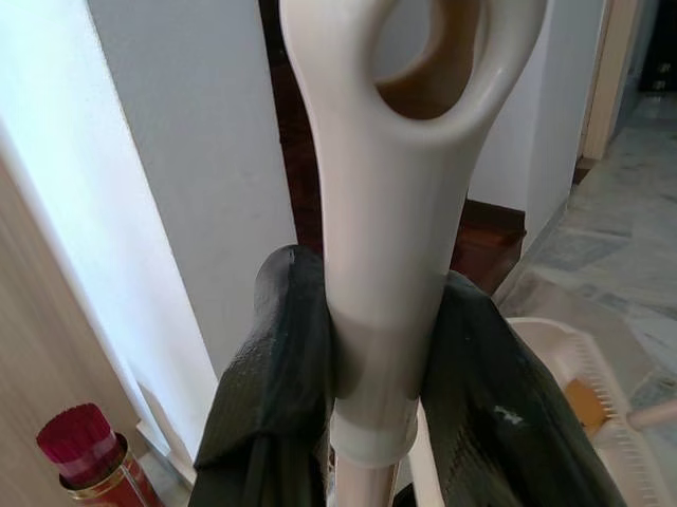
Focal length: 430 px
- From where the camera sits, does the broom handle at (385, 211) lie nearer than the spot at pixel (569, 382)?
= yes
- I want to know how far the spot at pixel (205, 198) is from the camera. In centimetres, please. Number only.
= 41.1
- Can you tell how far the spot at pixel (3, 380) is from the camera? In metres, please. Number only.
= 0.737
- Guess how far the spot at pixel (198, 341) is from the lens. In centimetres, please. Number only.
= 47.4
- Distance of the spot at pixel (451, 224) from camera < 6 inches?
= yes
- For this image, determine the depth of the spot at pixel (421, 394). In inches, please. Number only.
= 3.5
